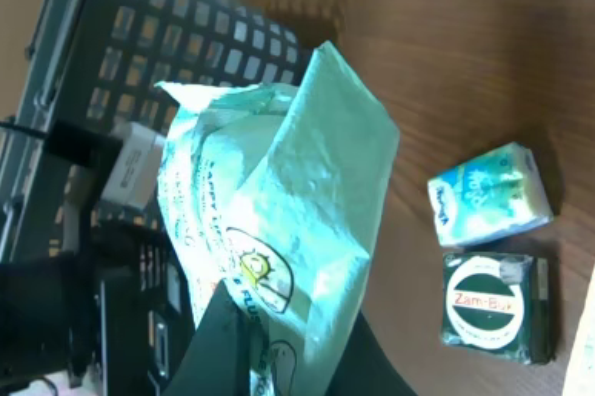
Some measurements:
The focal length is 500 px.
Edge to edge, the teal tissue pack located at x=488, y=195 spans 7.4 cm.
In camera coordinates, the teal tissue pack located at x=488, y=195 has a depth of 32.7 cm.
